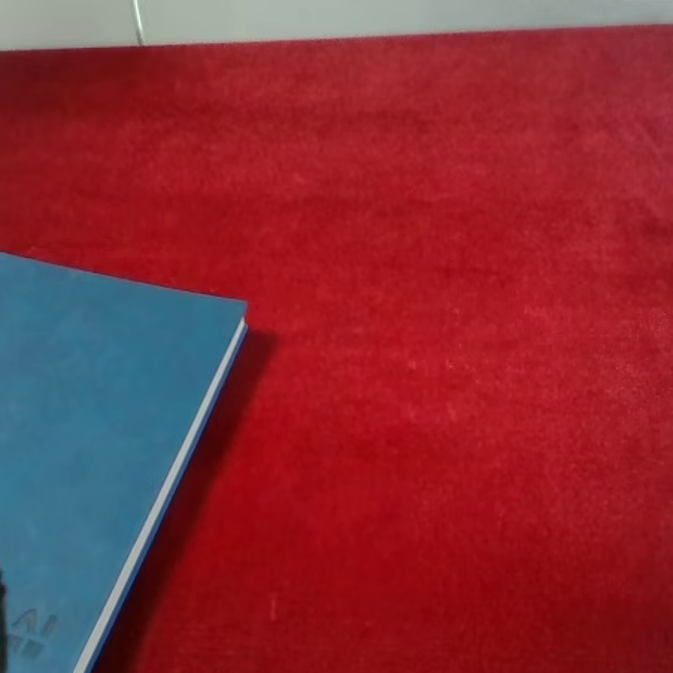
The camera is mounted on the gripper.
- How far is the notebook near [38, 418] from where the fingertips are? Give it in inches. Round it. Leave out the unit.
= 13
